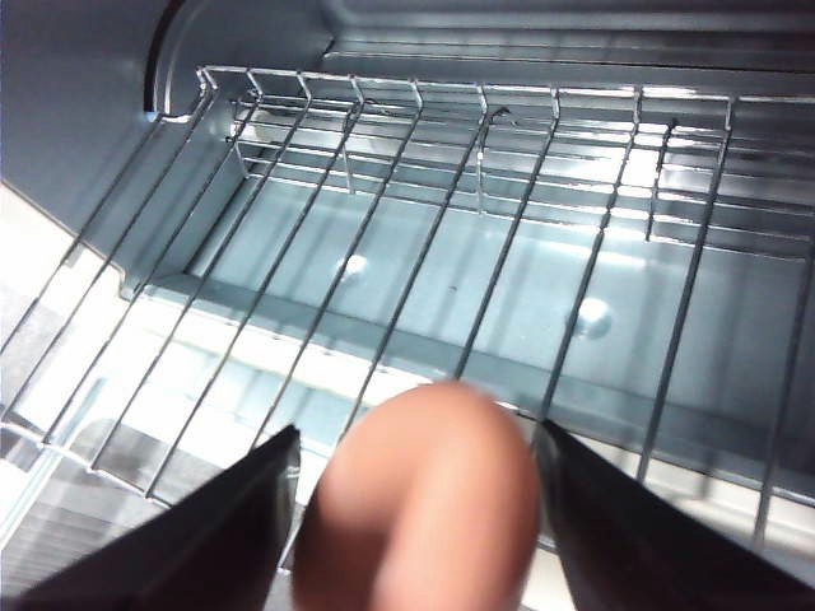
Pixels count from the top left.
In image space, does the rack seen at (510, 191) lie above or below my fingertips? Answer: above
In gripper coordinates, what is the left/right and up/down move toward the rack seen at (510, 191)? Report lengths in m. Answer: 0.038 m right, 0.029 m up
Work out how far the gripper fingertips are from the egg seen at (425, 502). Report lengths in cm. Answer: 2.8 cm
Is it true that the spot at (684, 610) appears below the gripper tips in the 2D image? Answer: yes
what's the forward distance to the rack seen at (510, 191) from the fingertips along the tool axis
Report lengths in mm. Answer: 135 mm
